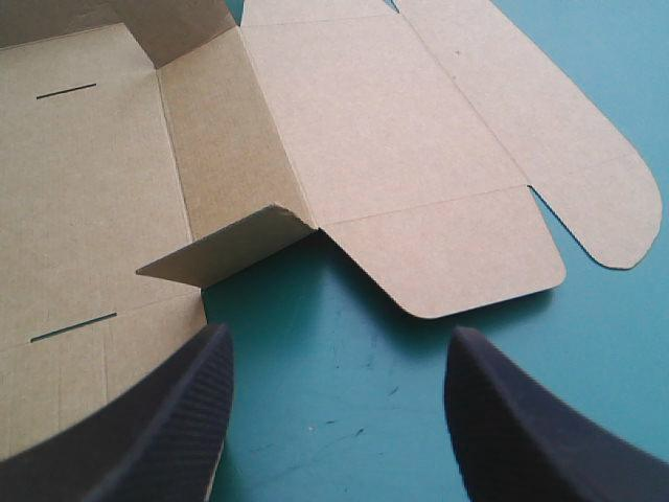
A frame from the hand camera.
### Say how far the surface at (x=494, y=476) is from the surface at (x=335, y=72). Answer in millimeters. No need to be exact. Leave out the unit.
462

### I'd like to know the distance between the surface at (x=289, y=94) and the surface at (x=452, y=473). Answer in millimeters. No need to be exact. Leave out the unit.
339

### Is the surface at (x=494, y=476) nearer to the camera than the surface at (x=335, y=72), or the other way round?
surface at (x=494, y=476)

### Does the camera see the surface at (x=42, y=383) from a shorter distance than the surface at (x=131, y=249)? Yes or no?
Yes

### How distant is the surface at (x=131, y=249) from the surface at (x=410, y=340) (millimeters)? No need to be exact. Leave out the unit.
224

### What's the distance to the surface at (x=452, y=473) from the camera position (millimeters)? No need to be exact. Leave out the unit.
300

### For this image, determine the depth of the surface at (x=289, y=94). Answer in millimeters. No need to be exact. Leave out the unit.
481

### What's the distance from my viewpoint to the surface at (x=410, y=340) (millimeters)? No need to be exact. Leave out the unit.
348

